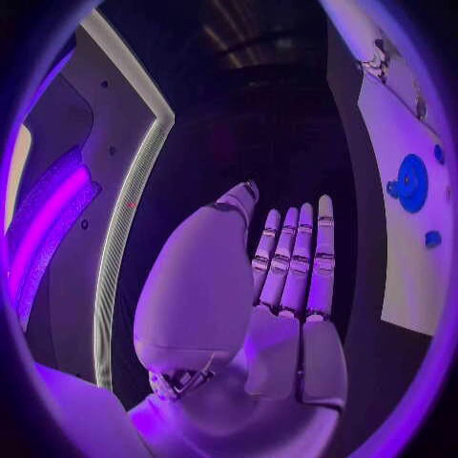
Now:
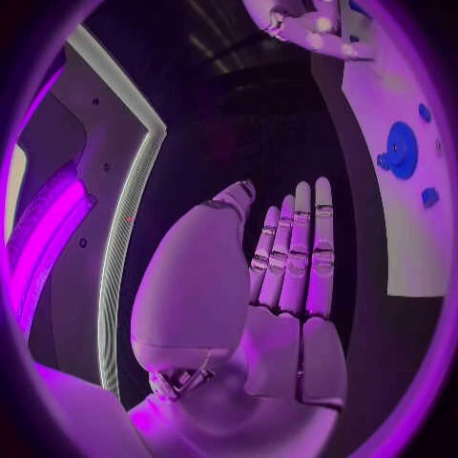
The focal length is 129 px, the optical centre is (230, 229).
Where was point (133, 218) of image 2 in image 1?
[135, 207]
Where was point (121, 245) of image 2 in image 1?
[121, 234]
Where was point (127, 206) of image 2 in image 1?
[130, 193]
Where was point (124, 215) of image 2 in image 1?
[127, 201]
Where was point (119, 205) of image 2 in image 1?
[122, 191]
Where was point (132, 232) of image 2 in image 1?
[133, 219]
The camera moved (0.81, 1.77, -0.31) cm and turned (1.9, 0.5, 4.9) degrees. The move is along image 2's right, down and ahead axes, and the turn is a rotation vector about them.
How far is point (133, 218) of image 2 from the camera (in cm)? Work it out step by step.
In image 1: (135, 207)
Lens distortion: too large to triangulate
Estimated depth ≈ 117.3 cm
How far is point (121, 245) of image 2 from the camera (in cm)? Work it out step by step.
In image 1: (121, 234)
Lens distortion: too large to triangulate
Estimated depth ≈ 106.7 cm
